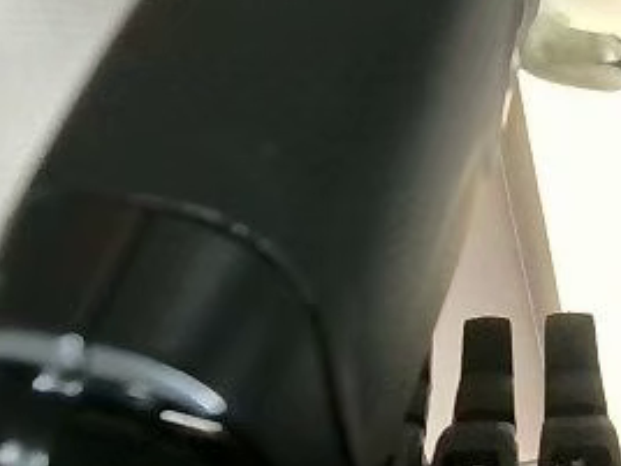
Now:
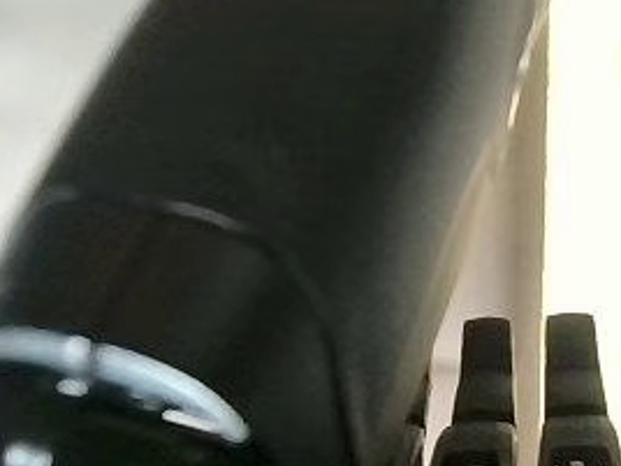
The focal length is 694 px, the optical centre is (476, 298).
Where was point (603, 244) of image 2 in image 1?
[599, 297]
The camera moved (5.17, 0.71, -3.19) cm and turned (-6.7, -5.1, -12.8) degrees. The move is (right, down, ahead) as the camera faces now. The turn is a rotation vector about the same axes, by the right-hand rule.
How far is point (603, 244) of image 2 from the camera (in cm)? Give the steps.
Match in image 1: (599, 297)
Lens distortion: small
With the camera's turn undone = (599, 297) rotated by (6.7, 5.1, 12.8) degrees = (670, 250)
Disparity in x = 670 - 603 = 67 px
Pixels from centre = 670 - 476 = 194 px
Depth = (focal length * move right - pixels from centre * move ahead) / disparity = (694 * 5.17 - 194 * (-3.19)) / 67 = (3587.98 - (-618.86)) / 67 = 4206.84 / 67 = 62.8 cm
